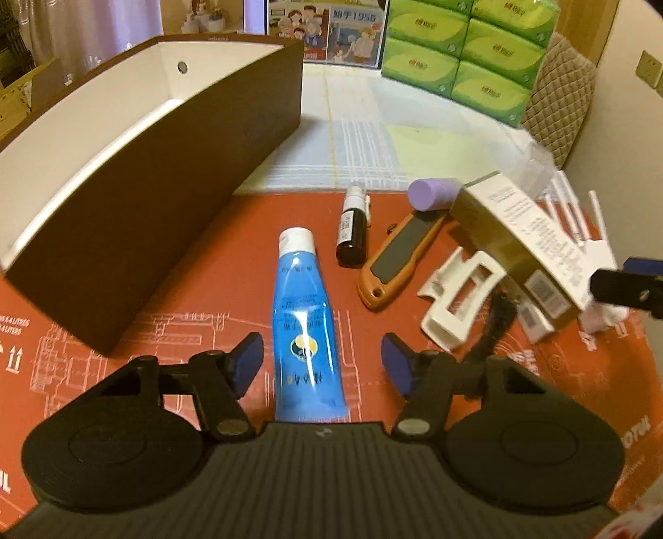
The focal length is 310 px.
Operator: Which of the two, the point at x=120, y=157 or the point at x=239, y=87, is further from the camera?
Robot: The point at x=239, y=87.
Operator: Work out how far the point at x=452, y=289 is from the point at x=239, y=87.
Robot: Approximately 23.1 centimeters.
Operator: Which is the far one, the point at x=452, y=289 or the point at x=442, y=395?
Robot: The point at x=452, y=289.
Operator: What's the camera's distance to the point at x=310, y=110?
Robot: Approximately 39.3 centimeters.
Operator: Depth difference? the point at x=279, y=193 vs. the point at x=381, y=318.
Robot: Approximately 7.2 centimeters.
